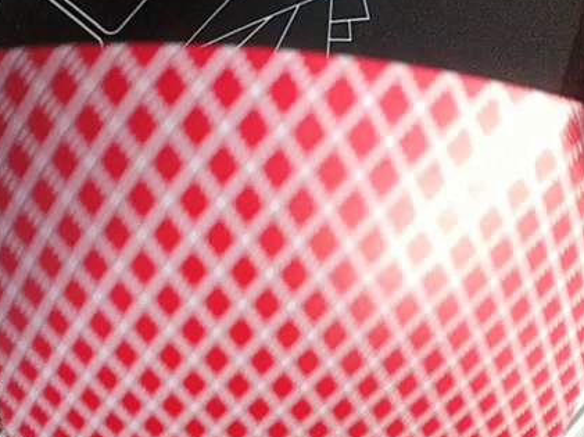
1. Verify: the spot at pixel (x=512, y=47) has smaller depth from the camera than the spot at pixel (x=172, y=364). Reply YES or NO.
NO
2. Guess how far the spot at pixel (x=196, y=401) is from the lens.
about 1.6 inches
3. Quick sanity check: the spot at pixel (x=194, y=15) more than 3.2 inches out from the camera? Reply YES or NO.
YES
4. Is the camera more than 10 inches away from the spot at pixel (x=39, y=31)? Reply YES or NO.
NO
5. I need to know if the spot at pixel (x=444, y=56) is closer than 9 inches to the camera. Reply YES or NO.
YES
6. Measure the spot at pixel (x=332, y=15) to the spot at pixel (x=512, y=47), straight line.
about 2.8 inches
